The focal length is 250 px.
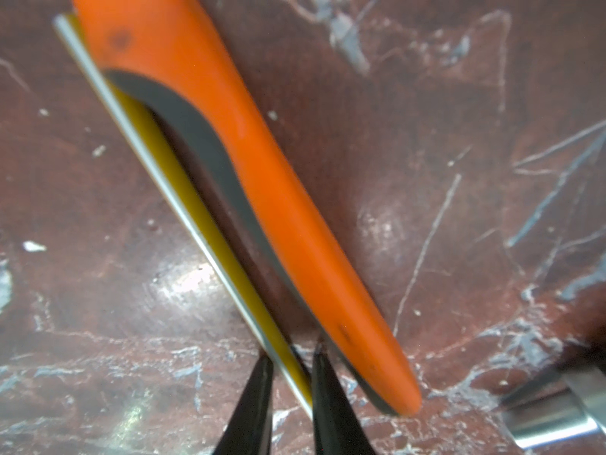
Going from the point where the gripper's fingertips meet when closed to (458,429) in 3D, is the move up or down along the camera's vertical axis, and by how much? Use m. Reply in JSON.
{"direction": "down", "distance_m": 0.035}

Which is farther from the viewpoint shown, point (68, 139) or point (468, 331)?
point (468, 331)

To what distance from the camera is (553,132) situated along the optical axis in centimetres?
6.4

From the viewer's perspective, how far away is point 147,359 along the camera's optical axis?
0.304 ft

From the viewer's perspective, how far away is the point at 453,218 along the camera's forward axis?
0.238 feet

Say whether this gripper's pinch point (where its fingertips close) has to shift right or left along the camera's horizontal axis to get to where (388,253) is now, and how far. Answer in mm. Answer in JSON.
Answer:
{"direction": "right", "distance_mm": 29}

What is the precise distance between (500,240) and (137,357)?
4.96 inches

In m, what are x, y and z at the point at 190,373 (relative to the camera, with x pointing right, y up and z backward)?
(-0.044, -0.052, -0.097)

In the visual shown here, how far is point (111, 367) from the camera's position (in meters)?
0.094

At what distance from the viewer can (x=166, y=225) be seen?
69 mm

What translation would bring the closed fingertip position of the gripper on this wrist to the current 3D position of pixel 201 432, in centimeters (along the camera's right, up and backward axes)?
(-4.2, -3.7, -1.9)

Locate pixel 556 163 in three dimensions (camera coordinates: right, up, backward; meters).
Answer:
(0.064, 0.015, -0.067)

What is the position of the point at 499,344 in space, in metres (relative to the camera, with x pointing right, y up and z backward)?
(0.070, -0.039, -0.096)

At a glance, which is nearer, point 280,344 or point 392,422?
point 280,344

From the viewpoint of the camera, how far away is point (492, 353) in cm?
9.8

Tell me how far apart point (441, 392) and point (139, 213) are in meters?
0.126

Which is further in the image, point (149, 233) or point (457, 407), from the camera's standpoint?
point (457, 407)

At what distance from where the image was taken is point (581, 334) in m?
0.095

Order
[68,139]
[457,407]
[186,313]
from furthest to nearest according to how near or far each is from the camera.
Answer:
[457,407] → [186,313] → [68,139]

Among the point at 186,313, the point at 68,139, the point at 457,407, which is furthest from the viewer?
the point at 457,407

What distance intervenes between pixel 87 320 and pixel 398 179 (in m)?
0.107

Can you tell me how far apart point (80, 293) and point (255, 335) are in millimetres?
58

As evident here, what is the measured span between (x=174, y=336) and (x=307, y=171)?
71 mm

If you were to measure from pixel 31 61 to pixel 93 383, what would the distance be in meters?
0.105

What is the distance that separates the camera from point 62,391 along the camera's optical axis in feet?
0.325

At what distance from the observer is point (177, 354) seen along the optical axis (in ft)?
0.301

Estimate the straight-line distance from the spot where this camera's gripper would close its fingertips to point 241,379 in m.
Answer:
0.021
